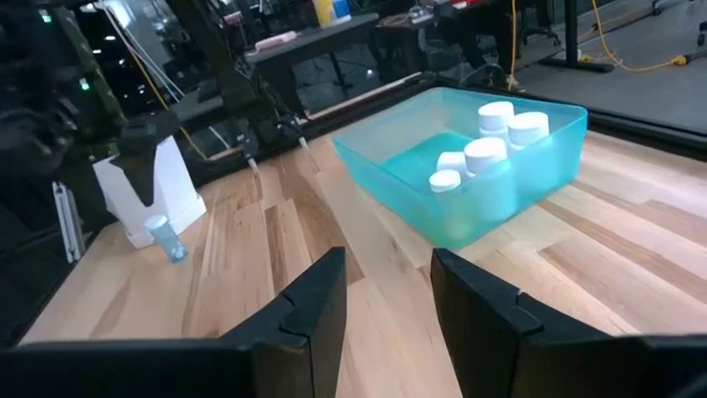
**Question:** Please estimate how far the teal bin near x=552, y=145 lies ahead of the gripper tips along its pointing axis. Give it in mm. Digits only.
**Answer:** 223

**Question:** From the wrist camera, does the teal bin show up left or right of the gripper?
**Answer:** right

